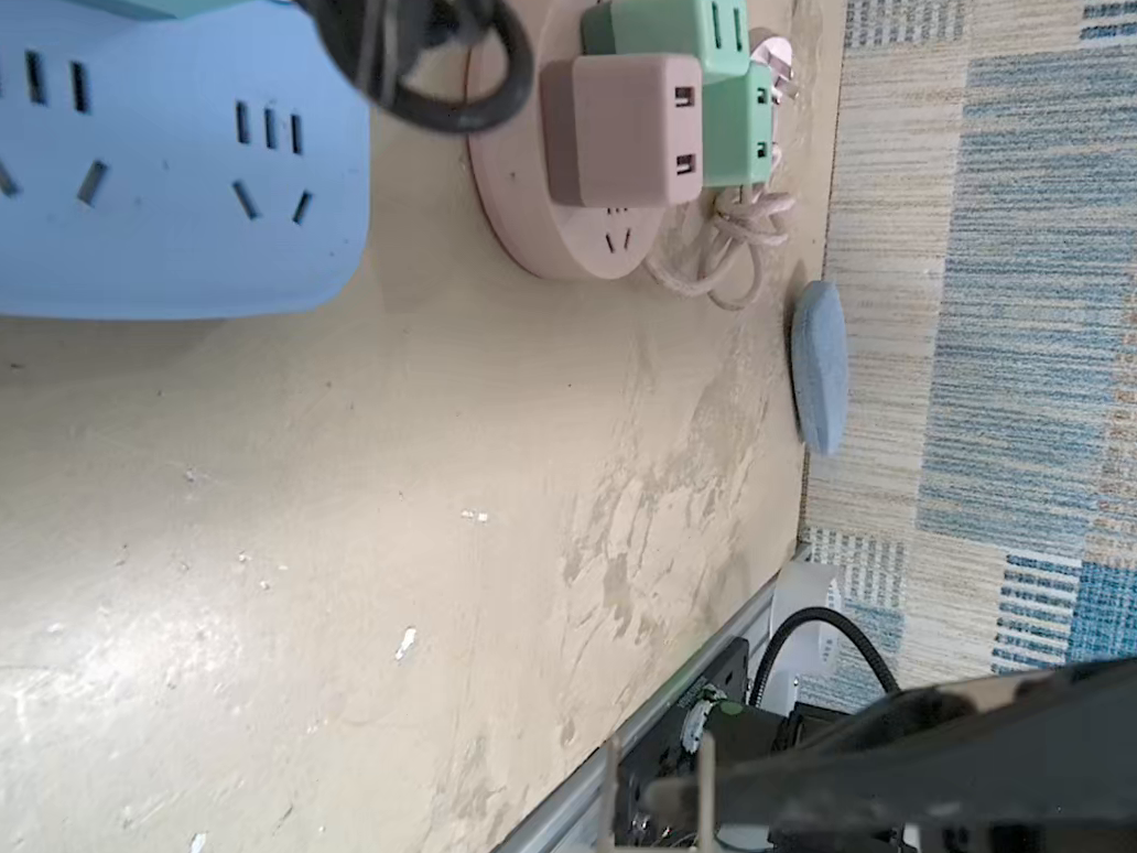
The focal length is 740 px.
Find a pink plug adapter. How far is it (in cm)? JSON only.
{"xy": [617, 103], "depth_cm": 23.9}
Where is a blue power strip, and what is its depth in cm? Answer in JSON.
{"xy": [22, 152], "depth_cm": 11.7}
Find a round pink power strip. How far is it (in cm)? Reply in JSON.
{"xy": [558, 240], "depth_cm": 26.9}
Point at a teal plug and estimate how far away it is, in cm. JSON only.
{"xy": [742, 97], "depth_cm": 28.1}
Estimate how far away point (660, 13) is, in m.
0.251
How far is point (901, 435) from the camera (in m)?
0.699
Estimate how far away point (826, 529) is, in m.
0.745
